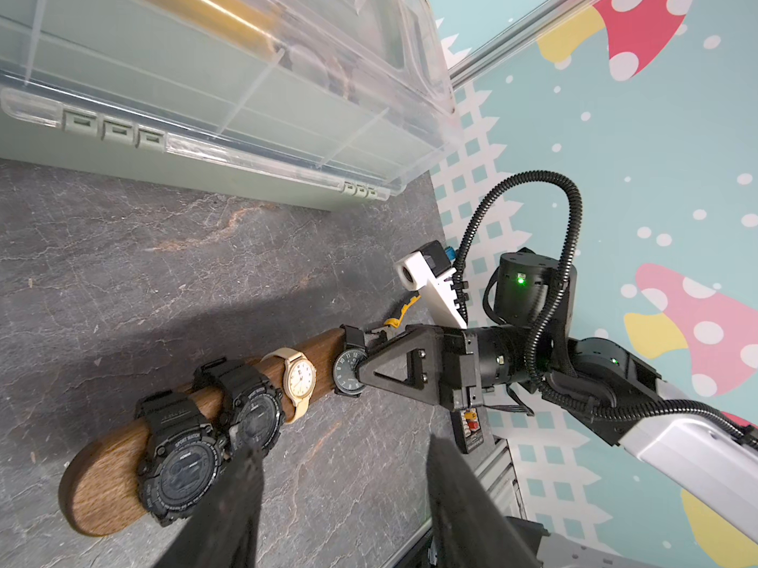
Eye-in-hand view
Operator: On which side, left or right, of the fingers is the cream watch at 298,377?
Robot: left
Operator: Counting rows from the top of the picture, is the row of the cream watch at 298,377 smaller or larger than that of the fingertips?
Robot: smaller
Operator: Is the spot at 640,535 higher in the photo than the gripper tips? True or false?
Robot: false
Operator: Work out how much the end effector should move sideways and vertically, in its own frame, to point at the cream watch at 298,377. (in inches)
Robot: 1.5in left / 5.3in down
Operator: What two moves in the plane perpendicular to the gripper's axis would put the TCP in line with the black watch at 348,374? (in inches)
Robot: 0.2in right / 6.4in down
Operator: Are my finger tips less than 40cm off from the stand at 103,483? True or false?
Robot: true
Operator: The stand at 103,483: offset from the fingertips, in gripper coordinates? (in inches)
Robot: 5.3in left / 4.2in down / 2.5in forward
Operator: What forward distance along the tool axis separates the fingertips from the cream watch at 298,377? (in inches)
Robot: 6.6in
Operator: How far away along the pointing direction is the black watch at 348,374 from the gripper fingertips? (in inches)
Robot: 8.0in
